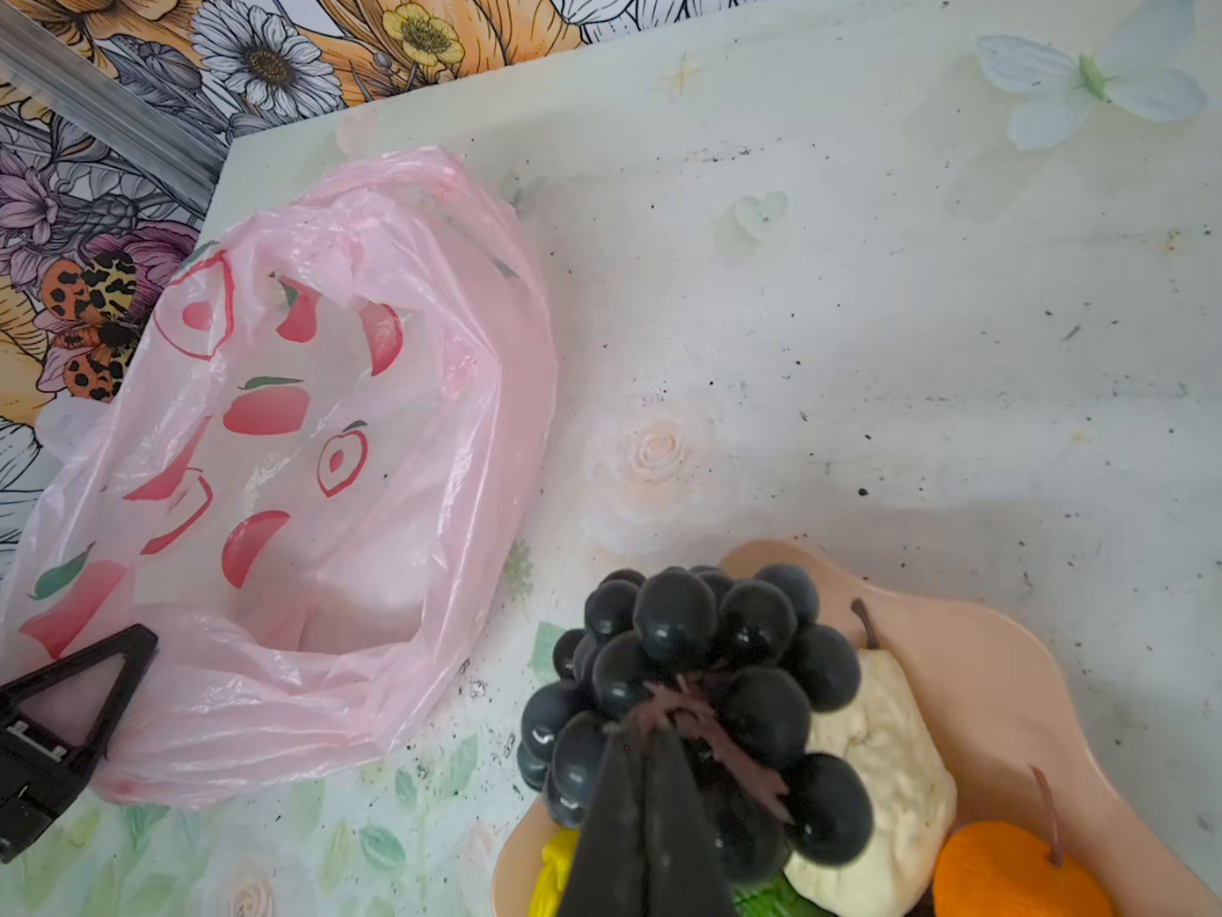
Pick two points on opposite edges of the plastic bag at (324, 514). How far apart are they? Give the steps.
Actual span ≈ 22.8 cm
Opposite edges: (131, 368), (479, 631)
Span in the image = sqrt((479 - 131)^2 + (631 - 368)^2) = 436 px
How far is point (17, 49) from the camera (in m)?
0.531
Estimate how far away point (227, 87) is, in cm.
57.8
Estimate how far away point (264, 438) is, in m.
0.440
